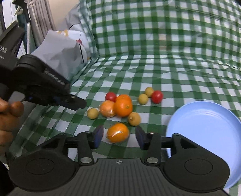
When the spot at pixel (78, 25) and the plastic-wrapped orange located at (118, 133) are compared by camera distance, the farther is the spot at pixel (78, 25).
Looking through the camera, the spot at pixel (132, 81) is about 35.1 centimetres away.
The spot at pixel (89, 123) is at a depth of 24.8 centimetres.
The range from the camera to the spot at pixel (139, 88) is 32.5 centimetres.
